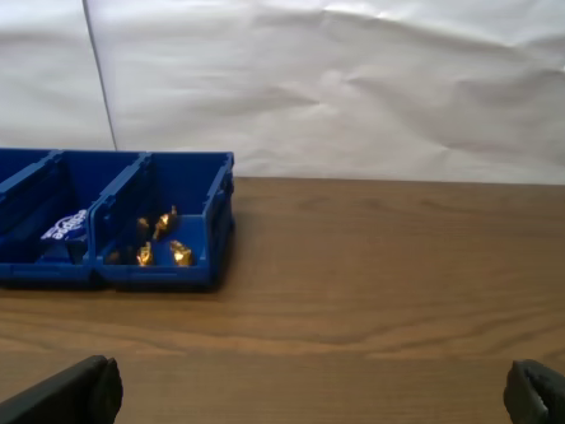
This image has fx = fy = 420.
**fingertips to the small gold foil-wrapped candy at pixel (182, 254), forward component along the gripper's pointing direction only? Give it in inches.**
10.9 in

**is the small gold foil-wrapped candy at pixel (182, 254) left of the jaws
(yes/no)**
yes

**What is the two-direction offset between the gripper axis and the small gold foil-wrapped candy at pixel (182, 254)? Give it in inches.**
left by 5.5 in / down by 5.5 in

